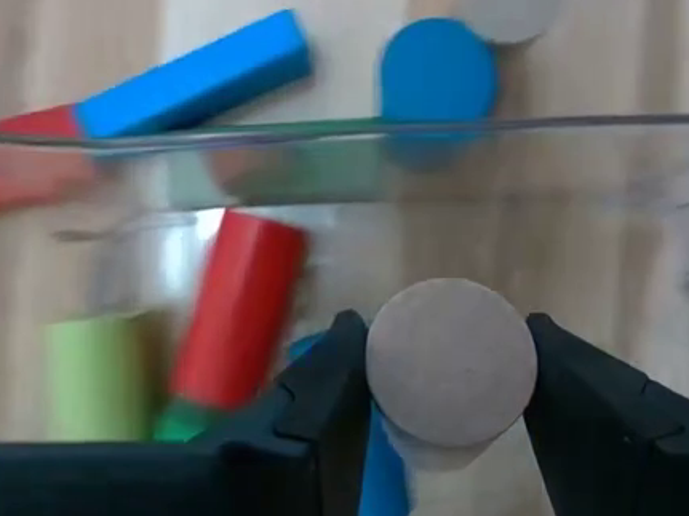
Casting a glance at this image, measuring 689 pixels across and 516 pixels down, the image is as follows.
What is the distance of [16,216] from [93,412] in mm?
79

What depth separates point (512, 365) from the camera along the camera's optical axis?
8.6 cm

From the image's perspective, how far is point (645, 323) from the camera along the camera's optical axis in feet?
0.614

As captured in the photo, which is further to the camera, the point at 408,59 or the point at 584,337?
the point at 584,337

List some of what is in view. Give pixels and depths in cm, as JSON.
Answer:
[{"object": "red cylinder", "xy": [238, 310], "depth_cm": 15.7}, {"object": "light green block", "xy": [99, 377], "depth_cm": 16.0}, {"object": "tan cylinder", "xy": [448, 357], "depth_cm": 8.7}]

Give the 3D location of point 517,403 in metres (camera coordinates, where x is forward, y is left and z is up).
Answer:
(0.083, -0.028, -0.024)

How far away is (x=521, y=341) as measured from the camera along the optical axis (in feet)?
0.286

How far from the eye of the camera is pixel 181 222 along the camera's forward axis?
19.0 cm

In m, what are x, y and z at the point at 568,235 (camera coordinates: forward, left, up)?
(0.187, -0.084, 0.008)

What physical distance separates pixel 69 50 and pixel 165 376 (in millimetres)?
120

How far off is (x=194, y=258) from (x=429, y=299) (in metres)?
0.119

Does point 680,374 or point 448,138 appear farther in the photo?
point 680,374

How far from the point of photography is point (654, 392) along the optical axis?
0.067m

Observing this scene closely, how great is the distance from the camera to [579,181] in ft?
0.612

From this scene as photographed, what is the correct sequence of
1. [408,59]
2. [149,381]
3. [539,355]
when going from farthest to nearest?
[149,381]
[408,59]
[539,355]

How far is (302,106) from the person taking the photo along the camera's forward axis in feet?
0.618

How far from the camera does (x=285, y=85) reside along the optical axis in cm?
18.7

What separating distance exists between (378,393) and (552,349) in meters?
0.030
